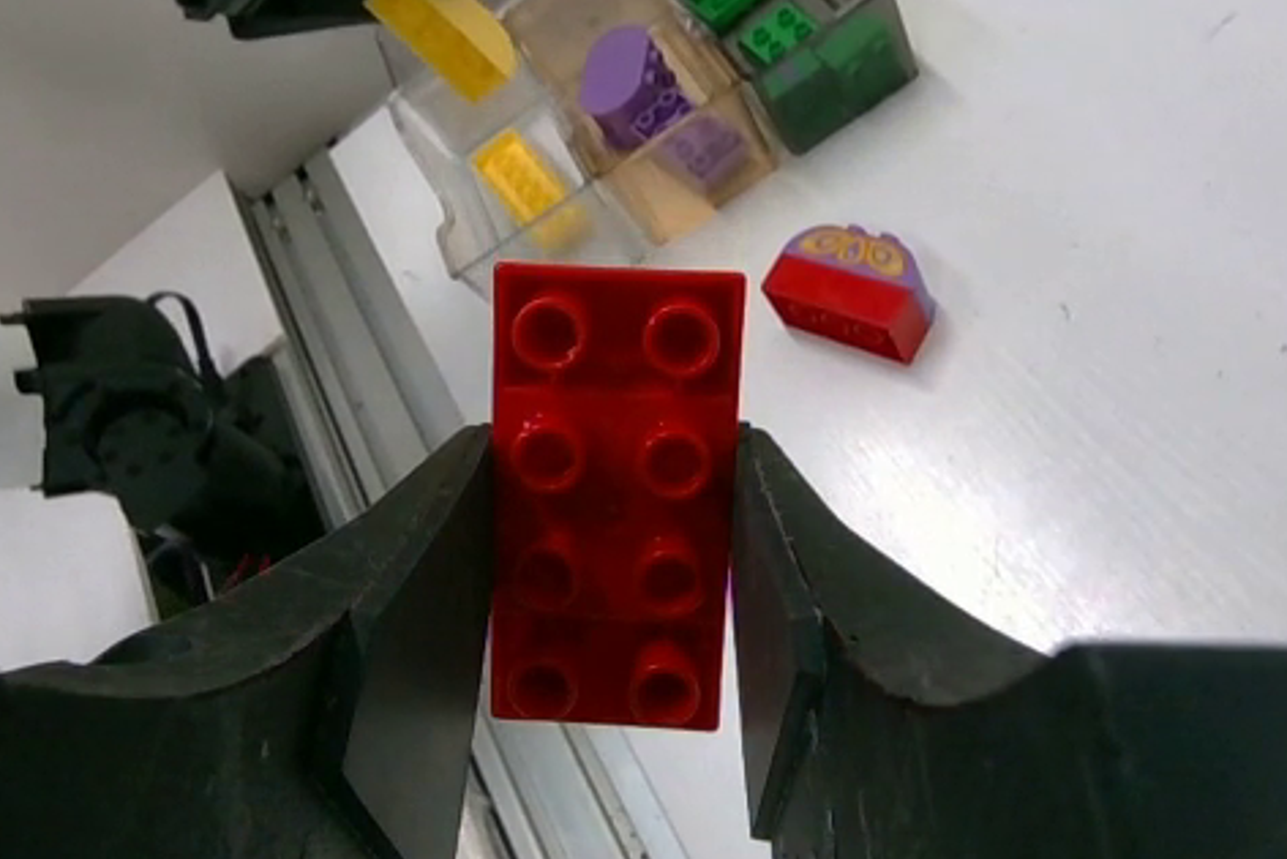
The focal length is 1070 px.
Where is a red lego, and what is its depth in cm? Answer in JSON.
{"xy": [614, 421], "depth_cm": 13.6}
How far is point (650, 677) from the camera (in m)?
0.136
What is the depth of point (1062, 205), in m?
0.448
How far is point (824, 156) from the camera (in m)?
0.520
